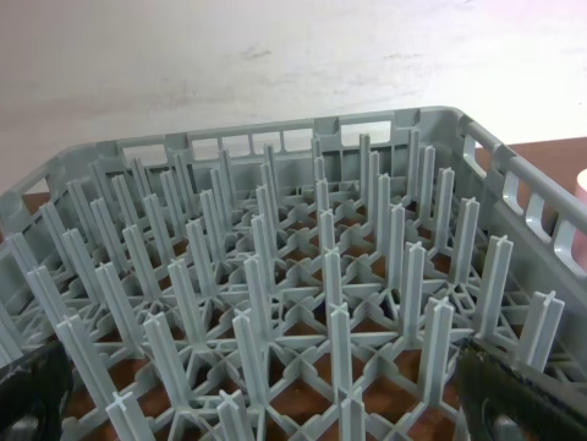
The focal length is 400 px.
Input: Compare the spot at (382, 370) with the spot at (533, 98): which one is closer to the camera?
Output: The spot at (382, 370).
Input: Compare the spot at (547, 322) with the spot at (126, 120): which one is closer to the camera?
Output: The spot at (547, 322).
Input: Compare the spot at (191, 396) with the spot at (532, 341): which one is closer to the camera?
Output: The spot at (532, 341).
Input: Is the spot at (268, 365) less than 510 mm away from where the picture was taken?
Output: Yes.
